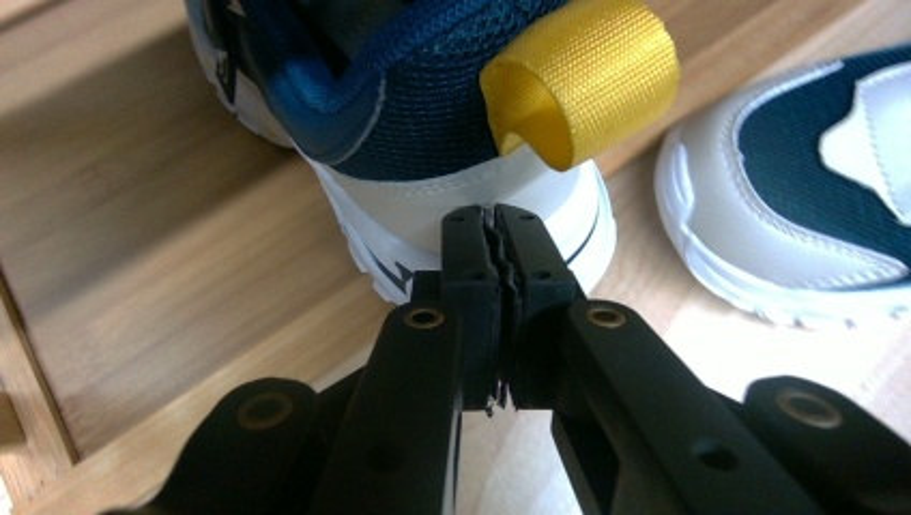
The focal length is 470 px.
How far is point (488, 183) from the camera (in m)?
0.10
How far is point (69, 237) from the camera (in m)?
0.18
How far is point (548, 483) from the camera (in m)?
0.15
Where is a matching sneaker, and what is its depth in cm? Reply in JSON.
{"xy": [783, 179], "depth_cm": 13.0}
